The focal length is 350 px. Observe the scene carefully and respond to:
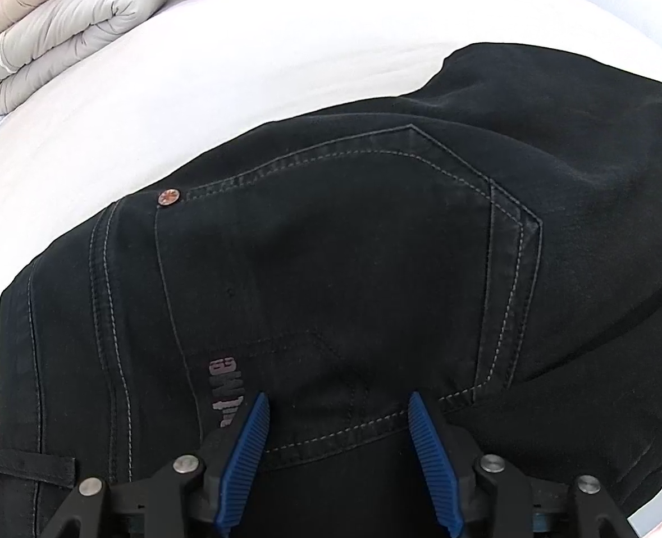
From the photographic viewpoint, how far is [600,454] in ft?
0.359

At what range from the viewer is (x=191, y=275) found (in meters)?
0.163

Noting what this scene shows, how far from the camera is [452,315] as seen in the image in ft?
0.492

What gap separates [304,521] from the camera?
12.1 cm

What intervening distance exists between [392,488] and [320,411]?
0.047 meters

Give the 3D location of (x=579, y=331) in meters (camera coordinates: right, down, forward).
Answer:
(0.120, 0.027, 0.134)

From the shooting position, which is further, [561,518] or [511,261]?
[511,261]

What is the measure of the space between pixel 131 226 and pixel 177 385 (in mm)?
94

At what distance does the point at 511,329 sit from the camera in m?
0.142

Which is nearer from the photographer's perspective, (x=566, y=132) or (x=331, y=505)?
(x=331, y=505)

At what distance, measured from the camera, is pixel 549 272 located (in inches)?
5.68

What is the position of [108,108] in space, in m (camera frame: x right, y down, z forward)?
(-0.273, -0.207, 0.332)

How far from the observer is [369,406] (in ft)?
0.460

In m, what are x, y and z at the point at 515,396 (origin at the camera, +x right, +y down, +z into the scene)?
(0.083, 0.055, 0.132)

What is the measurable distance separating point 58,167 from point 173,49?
0.240 m

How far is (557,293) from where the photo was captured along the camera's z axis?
0.461ft

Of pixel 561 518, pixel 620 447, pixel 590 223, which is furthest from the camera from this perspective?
pixel 590 223

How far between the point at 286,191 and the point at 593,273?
0.164 m

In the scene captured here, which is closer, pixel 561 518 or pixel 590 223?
pixel 561 518

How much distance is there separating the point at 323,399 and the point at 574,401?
0.118 metres

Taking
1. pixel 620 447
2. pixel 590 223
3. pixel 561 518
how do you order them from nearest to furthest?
pixel 561 518 < pixel 620 447 < pixel 590 223

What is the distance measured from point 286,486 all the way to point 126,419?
86mm

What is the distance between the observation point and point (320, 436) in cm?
13.7
